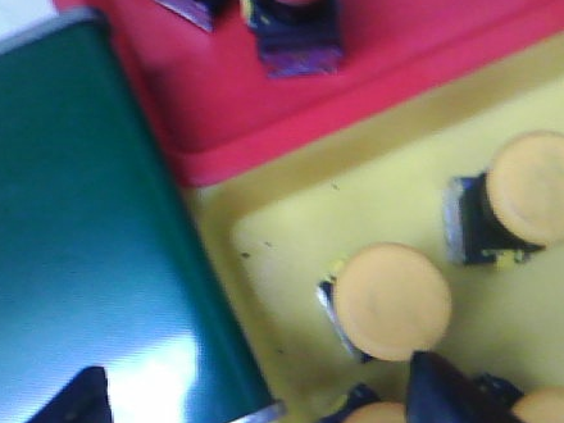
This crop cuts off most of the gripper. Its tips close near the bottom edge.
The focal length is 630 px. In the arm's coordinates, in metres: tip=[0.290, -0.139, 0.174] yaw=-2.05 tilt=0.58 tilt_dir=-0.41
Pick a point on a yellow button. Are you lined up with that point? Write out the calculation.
Yellow button: pixel (392, 296)
Spot straight below the gripper: (282, 395)
Error right in the image ≈ 0.038 m
Error up in the image ≈ 0.031 m
Image right, in the arm's axes = (cos(yaw), sin(yaw)) = (cos(-2.05), sin(-2.05)) = (-0.461, -0.887)
Image up, in the arm's axes = (-sin(yaw), cos(yaw)) = (0.887, -0.461)
Move = error right * image right + error up * image up = 0.038 * (-0.461, -0.887) + 0.031 * (0.887, -0.461) = (0.010, -0.048) m
Goal = tip + move = (0.290, -0.139) + (0.010, -0.048) = (0.300, -0.187) m
Length of the move = sqrt(0.010^2 + (-0.048)^2) = 0.049 m
Lined up (within 0.02 m)? 0.049 >= 0.02, so no
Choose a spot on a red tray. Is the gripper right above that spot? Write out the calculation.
Red tray: pixel (432, 10)
Spot straight below the gripper: (282, 395)
Error right in the image ≈ 0.075 m
Error up in the image ≈ 0.174 m
Image right, in the arm's axes = (cos(yaw), sin(yaw)) = (cos(-2.05), sin(-2.05)) = (-0.461, -0.887)
Image up, in the arm's axes = (-sin(yaw), cos(yaw)) = (0.887, -0.461)
Move = error right * image right + error up * image up = 0.075 * (-0.461, -0.887) + 0.174 * (0.887, -0.461) = (0.120, -0.147) m
Goal = tip + move = (0.290, -0.139) + (0.120, -0.147) = (0.410, -0.286) m
Length of the move = sqrt(0.120^2 + (-0.147)^2) = 0.190 m
Lined up (within 0.02 m)? 0.190 >= 0.02, so no
